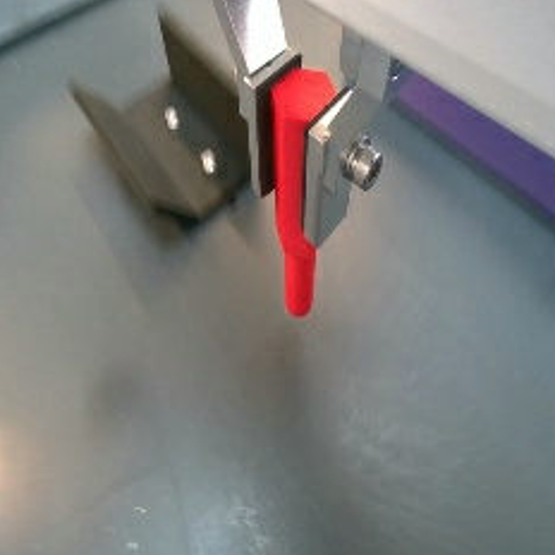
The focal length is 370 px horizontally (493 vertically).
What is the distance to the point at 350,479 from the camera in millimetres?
190

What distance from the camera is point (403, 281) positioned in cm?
23.8

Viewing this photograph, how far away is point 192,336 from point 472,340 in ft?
0.548

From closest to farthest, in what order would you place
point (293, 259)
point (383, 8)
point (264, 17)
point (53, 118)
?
point (383, 8), point (264, 17), point (293, 259), point (53, 118)

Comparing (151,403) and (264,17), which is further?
(151,403)

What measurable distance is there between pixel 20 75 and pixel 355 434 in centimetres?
37.7

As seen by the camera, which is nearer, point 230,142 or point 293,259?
point 293,259

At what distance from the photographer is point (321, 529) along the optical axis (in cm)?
18.0

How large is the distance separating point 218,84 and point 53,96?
6.85 inches

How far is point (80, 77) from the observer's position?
1.114 feet

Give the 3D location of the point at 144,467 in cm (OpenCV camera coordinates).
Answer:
(-7.0, 7.5, 19.5)

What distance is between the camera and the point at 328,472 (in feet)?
0.628

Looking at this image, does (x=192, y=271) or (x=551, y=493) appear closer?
(x=551, y=493)

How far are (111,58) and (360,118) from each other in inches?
12.75

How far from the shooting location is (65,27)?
1.234 ft

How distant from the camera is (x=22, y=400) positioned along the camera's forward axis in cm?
21.2

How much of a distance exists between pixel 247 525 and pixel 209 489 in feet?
0.078

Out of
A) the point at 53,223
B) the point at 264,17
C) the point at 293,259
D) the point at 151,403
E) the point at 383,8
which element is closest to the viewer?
the point at 383,8

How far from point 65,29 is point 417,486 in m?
0.435

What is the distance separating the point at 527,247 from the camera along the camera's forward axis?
0.808 ft

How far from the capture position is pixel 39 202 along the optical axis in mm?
276

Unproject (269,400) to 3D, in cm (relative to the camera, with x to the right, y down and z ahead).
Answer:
(-0.5, 5.2, 20.8)

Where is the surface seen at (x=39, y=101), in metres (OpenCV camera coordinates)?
(-0.211, -0.117, 0.327)
